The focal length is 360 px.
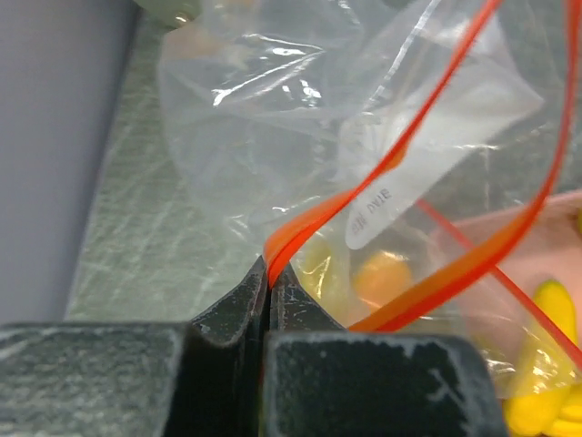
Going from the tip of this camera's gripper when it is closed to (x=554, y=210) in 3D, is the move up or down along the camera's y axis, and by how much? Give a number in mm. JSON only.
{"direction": "up", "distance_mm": 29}

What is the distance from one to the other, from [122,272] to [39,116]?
0.218m

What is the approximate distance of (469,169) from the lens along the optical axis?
16.15 inches

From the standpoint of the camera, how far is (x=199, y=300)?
43.2 cm

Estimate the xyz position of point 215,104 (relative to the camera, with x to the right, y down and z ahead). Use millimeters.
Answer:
(-105, -162, 495)

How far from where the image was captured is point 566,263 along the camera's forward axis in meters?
0.365

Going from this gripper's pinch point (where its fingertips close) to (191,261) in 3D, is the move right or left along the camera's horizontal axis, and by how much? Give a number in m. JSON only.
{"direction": "left", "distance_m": 0.125}

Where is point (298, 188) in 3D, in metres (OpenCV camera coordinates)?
(0.011, -0.041, 0.444)

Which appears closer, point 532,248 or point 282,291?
point 282,291

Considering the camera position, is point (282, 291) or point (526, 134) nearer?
point (282, 291)

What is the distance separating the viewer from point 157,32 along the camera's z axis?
0.550m

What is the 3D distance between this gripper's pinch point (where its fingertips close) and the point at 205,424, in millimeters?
98

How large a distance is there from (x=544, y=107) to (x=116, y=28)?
613 mm

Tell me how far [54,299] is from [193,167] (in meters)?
0.259

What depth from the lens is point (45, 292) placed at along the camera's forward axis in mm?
461

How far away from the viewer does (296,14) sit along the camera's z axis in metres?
0.491

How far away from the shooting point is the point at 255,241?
437mm

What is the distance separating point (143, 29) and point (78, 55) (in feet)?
0.383

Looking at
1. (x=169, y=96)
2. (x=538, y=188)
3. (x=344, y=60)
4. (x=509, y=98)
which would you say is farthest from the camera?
(x=169, y=96)

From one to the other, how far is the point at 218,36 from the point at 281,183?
0.772 feet

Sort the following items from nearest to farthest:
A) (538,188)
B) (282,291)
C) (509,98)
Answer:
(282,291)
(538,188)
(509,98)

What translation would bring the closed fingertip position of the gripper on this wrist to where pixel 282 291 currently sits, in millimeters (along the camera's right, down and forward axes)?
(-4, 3, -41)

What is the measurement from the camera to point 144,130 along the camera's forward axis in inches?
20.02

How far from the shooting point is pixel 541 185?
1.283 feet

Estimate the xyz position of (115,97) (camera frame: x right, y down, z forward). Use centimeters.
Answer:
(-27.5, -19.4, 55.7)

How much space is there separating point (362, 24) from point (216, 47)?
0.670 feet

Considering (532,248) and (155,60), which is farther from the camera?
(155,60)
